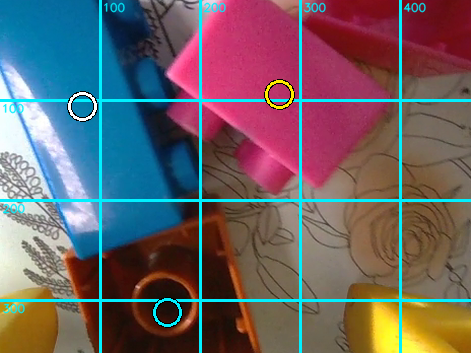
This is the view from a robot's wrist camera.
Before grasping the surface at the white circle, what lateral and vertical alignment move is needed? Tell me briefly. Go 2.0 cm left and 5.2 cm up.
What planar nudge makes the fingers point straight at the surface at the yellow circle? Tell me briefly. The move is 1.2 cm right and 5.4 cm up.
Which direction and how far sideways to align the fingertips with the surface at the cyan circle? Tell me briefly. Maybe 0.8 cm left.
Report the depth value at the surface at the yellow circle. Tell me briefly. Roughly 6.3 cm.
